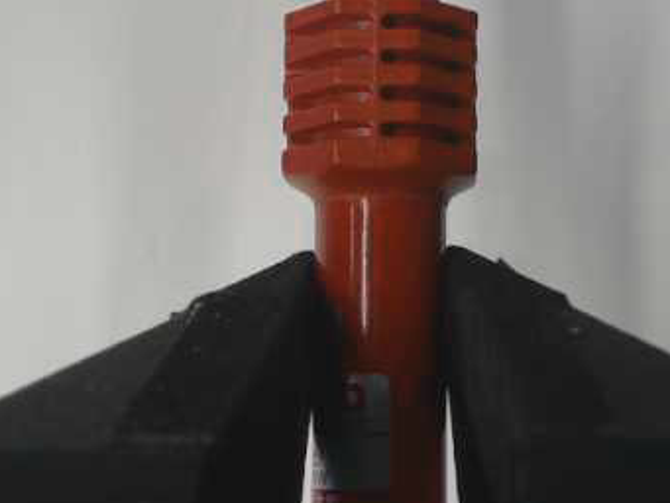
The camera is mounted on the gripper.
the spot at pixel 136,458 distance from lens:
8 cm.
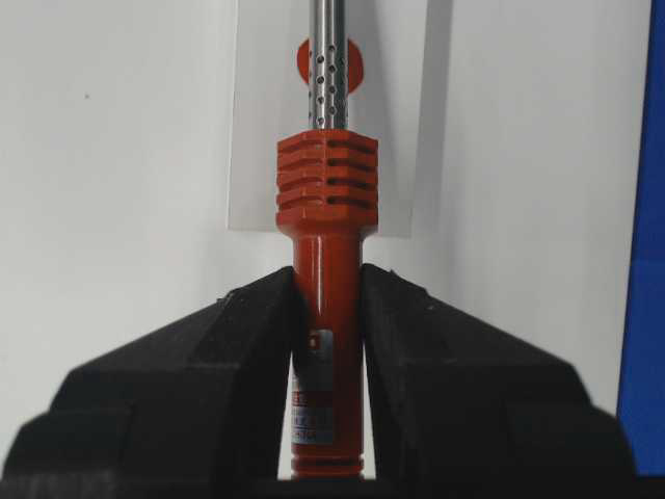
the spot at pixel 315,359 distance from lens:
15 cm.
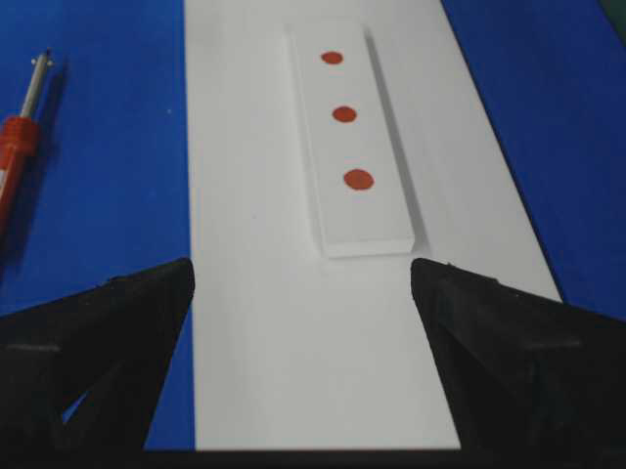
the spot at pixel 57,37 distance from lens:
51 cm.
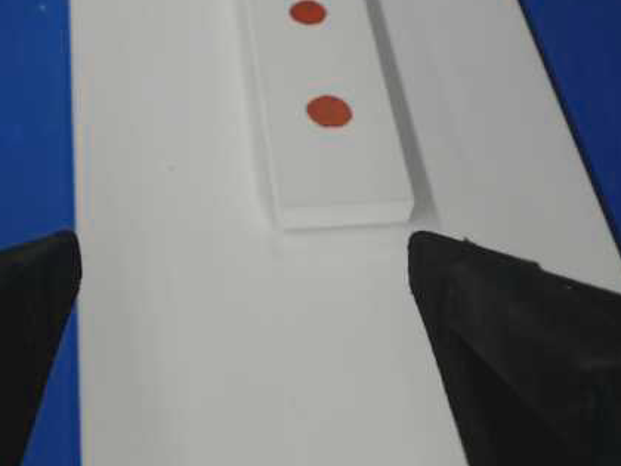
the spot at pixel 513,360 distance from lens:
11 cm.
